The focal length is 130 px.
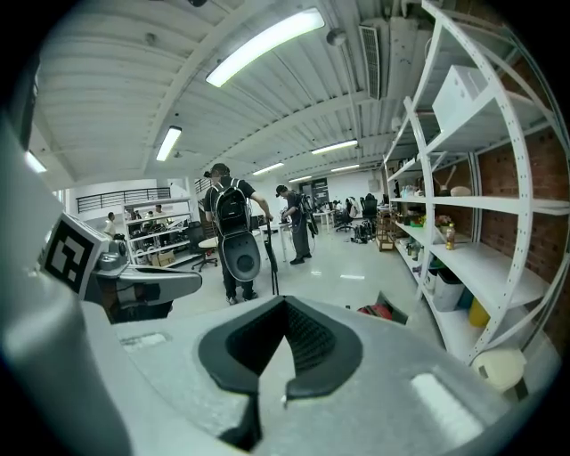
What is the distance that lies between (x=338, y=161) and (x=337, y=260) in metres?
4.345

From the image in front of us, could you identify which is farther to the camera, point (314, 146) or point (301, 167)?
point (301, 167)

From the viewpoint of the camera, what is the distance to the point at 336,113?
7.118 ft

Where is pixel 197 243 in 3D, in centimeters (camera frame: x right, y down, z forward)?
(-223.8, 35.1, 302.5)

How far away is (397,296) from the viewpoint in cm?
111.8

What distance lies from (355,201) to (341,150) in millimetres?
1875

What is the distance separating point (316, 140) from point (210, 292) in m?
4.282

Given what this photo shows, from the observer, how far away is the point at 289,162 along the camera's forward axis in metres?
4.706

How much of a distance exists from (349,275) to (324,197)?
380.1 cm

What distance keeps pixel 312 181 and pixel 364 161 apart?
236.1 centimetres

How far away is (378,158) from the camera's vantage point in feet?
14.519

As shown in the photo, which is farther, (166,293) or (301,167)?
(301,167)

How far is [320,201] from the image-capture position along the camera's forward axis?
16.584 ft

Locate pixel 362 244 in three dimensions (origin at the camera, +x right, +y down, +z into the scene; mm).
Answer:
(1832, 353, 2936)

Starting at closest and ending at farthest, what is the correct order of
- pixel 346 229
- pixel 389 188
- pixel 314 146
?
1. pixel 389 188
2. pixel 314 146
3. pixel 346 229

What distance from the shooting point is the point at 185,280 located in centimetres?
13.6

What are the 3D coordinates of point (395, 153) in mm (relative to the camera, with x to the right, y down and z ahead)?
(1990, -1380, 1835)

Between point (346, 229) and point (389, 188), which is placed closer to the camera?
point (389, 188)

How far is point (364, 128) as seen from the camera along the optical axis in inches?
107.56

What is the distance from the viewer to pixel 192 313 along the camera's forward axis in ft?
4.373

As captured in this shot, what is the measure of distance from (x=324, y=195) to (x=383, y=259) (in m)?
3.517

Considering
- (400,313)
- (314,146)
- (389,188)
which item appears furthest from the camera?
(314,146)

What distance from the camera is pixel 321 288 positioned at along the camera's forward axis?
1612mm
